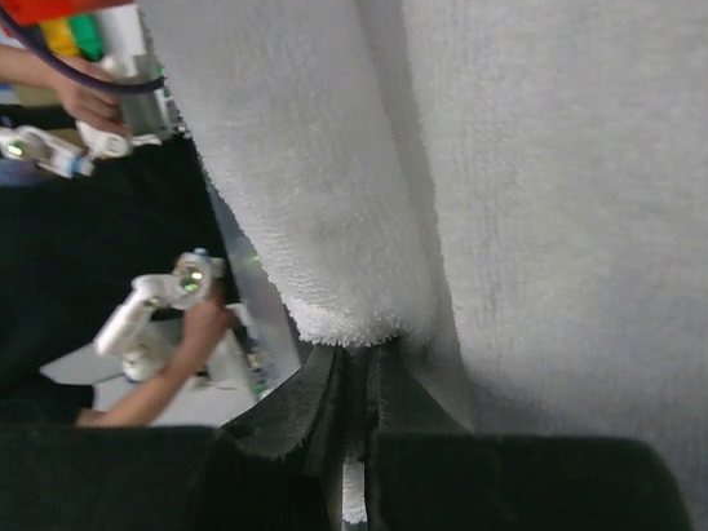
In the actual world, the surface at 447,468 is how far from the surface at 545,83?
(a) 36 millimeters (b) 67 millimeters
(b) 67 millimeters

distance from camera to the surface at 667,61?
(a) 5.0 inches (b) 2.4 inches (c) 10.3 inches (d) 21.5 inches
(b) 2.4 inches

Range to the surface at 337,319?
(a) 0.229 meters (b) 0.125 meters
(b) 0.125 meters

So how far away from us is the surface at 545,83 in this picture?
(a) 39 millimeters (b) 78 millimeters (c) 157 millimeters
(b) 78 millimeters

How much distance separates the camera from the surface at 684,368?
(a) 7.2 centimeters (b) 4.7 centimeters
(a) 7.2 centimeters

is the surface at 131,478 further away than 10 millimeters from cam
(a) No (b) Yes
(b) Yes

